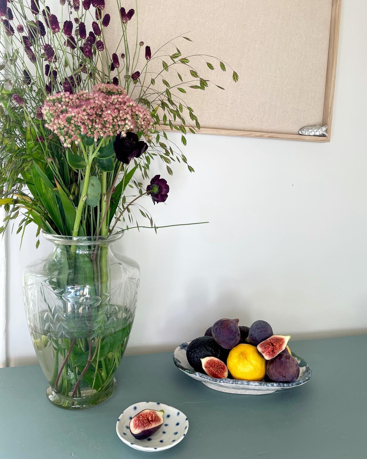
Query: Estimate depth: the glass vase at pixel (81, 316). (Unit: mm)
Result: Somewhere near 814 mm.
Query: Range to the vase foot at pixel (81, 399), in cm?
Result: Its depth is about 85.3 cm.
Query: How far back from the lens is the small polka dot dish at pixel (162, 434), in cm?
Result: Looks like 80.5 cm.
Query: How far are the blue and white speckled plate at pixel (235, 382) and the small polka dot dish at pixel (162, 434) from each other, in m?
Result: Estimated: 0.144 m.
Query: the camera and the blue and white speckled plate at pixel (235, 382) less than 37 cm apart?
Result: no
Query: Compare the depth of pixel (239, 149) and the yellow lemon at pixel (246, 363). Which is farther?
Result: That's pixel (239, 149).
